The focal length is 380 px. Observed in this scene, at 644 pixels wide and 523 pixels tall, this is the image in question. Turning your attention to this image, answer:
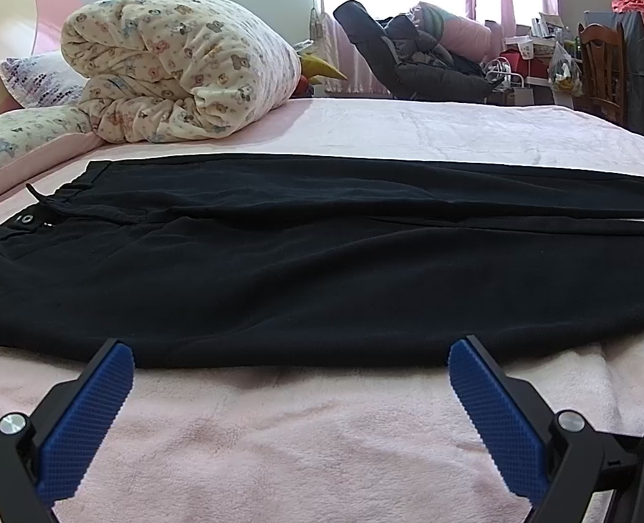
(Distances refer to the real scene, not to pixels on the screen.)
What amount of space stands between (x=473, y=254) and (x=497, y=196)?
15.4 cm

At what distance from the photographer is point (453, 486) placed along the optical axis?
119mm

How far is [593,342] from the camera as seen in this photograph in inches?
7.33

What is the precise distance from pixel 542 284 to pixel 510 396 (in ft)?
0.655

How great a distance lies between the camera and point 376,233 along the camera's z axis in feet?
1.021

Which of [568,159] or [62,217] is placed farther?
[568,159]

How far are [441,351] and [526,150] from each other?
61.0 centimetres

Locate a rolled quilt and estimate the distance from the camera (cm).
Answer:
(176,65), 65.9 cm

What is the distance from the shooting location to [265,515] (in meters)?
0.112

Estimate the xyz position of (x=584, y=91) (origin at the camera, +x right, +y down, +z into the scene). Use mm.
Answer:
(1557, -944, 1683)

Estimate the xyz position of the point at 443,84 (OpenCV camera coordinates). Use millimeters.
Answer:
(563, -787, 1542)

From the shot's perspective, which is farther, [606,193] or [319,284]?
[606,193]

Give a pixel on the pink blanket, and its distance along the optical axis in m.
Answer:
[294,483], 0.123 m

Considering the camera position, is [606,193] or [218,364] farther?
[606,193]

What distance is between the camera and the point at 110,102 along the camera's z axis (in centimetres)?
69.6

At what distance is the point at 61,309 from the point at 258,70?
64.4cm

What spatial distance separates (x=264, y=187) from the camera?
410 millimetres

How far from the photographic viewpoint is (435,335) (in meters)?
0.193

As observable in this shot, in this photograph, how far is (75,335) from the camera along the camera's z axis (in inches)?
7.05
